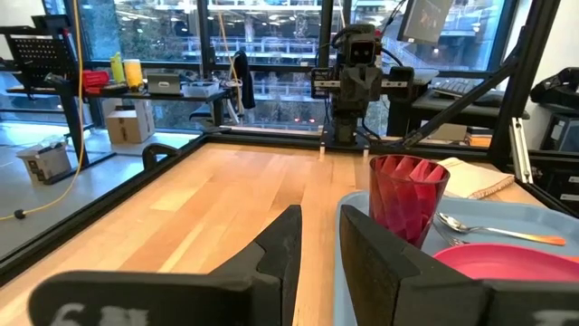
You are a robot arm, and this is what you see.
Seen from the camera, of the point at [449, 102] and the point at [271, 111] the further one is the point at [271, 111].
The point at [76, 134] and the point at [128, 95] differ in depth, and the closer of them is the point at [128, 95].
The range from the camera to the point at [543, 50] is 0.60 m.
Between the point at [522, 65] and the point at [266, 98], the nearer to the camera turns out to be the point at [522, 65].
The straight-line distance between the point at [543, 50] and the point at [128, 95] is 2.14 m.
